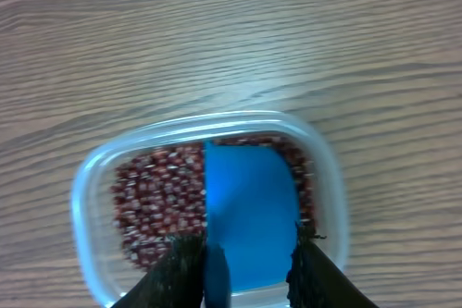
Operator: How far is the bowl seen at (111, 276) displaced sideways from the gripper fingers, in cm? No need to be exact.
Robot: 9 centimeters to the left
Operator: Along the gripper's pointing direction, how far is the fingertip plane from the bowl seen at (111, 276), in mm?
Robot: approximately 63 millimeters
